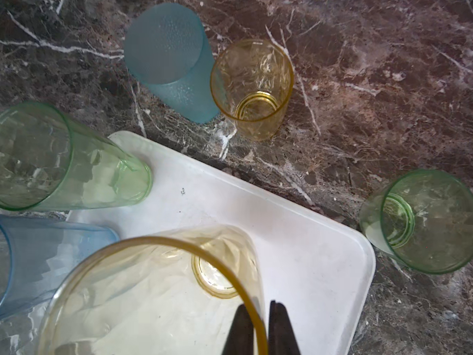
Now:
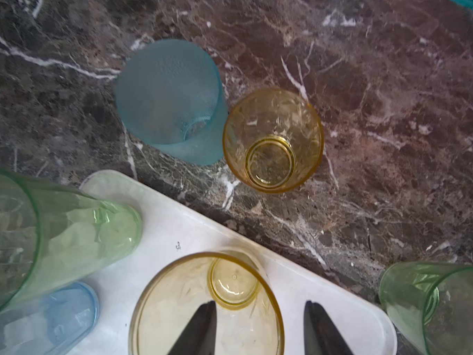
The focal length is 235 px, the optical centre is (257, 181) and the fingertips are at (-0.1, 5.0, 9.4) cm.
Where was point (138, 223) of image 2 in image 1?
[149, 175]
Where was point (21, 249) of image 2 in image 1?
[60, 161]
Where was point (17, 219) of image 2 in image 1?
[58, 140]
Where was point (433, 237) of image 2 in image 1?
[408, 171]
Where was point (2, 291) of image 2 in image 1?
[45, 190]
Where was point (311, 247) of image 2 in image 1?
[298, 187]
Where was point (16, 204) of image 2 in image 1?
[57, 129]
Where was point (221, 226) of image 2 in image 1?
[219, 171]
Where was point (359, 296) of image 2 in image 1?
[341, 224]
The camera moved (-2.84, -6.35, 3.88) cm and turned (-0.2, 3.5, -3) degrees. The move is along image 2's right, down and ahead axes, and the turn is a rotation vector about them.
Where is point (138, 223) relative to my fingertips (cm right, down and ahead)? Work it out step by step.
In image 1: (149, 175)
Lens distortion: small
With the camera's turn undone = (149, 175) rotated by (0.2, -3.5, 3) degrees = (132, 168)
Shift in y = 168 - 223 = -55 px
Pixels from centre = 168 - 181 = -13 px
Depth = (focal length * move down - pixels from centre * move ahead) / shift = (235 * (-6.35) - (-13) * 3.88) / (-55) = (-1492.25 - (-50.44)) / (-55) = -1441.81 / (-55) = 26.2 cm
Right of the camera ~ -13.4 cm
Down from the camera ~ 4.3 cm
Offset = (right, down, depth) - fingertips = (-13.4, 4.3, 26.2) - (-0.1, 5.0, 9.4) = (-13.3, -0.7, 16.8) cm
Would the fingertips close on that exact spot? no
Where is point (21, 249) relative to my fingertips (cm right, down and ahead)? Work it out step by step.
In image 1: (60, 161)
Lens distortion: small
With the camera's turn undone = (60, 161) rotated by (0.2, -3.5, 3) degrees = (36, 148)
Shift in y = 148 - 249 = -101 px
Pixels from centre = 148 - 181 = -33 px
Depth = (focal length * move down - pixels from centre * move ahead) / shift = (235 * (-6.35) - (-33) * 3.88) / (-101) = (-1492.25 - (-128.04)) / (-101) = -1364.21 / (-101) = 13.5 cm
Right of the camera ~ -13.6 cm
Down from the camera ~ 3.6 cm
Offset = (right, down, depth) - fingertips = (-13.6, 3.6, 13.5) - (-0.1, 5.0, 9.4) = (-13.5, -1.4, 4.1) cm
Would the fingertips close on that exact spot? no
